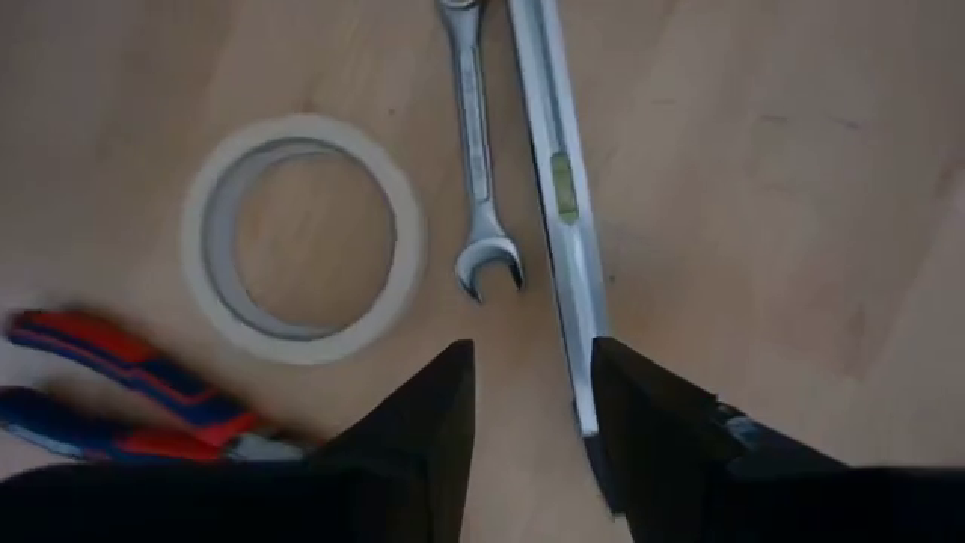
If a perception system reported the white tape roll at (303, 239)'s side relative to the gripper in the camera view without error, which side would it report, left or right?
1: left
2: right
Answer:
1: left
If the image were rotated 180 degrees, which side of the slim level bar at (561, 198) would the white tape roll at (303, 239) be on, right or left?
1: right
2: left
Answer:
1: right
